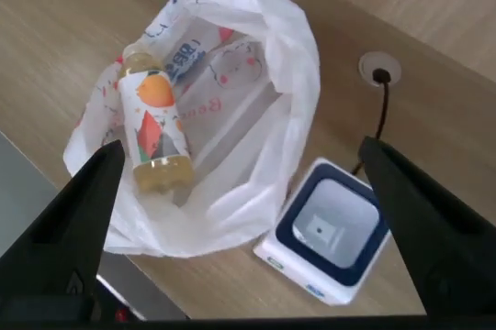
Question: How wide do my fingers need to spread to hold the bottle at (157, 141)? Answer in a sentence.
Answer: I'd put it at 56 millimeters.

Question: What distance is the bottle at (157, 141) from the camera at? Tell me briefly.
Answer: Approximately 304 millimeters.

